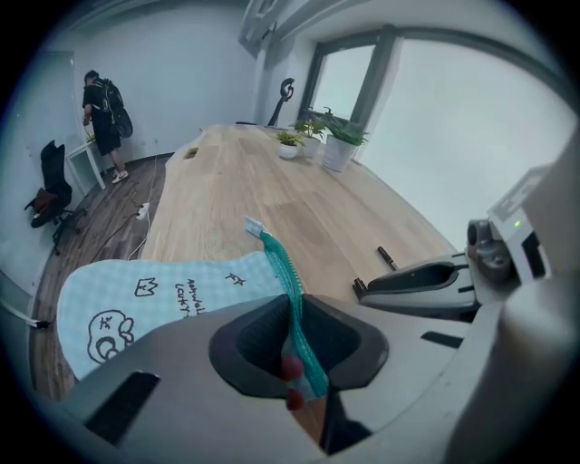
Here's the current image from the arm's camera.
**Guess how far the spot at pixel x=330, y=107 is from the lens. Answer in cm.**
The spot at pixel x=330, y=107 sits about 105.2 cm away.

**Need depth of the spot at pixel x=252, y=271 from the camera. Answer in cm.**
13.6 cm, roughly.

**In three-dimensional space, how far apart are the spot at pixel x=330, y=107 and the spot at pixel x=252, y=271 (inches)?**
Close to 62.9 in.

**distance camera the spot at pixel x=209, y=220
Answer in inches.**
Around 6.8 in.

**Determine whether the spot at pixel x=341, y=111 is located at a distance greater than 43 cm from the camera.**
yes

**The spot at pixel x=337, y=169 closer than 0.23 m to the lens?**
no

